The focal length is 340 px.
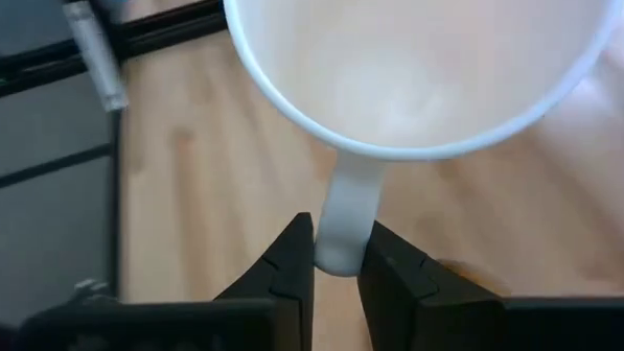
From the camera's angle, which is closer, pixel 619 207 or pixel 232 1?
pixel 232 1

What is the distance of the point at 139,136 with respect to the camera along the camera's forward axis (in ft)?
1.539

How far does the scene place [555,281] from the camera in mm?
314

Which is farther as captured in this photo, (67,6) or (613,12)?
(67,6)

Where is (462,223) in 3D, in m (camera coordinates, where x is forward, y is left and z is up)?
(0.352, -0.155, -0.049)

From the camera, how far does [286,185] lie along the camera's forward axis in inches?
15.80

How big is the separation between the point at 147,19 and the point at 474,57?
622 millimetres

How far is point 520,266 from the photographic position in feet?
1.062

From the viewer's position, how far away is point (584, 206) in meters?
0.345

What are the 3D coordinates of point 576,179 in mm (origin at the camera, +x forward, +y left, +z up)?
(360, -280, -4)

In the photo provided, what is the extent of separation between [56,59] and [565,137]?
753 mm

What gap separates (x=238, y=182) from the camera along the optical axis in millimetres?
411

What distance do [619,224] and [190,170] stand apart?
1.527 ft

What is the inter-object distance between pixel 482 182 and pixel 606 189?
0.120 meters

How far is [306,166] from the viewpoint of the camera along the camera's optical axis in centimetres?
41.1

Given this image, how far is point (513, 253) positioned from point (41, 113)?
0.671 m

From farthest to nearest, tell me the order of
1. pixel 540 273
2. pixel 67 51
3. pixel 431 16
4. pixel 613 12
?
pixel 67 51
pixel 540 273
pixel 431 16
pixel 613 12

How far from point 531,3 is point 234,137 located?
0.386m

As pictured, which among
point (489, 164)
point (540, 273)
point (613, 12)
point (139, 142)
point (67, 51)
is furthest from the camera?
point (67, 51)

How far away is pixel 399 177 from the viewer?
38.8cm

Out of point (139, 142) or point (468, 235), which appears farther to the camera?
point (139, 142)

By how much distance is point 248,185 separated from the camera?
0.408 meters

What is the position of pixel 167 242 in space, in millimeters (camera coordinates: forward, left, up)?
(382, 162, -76)
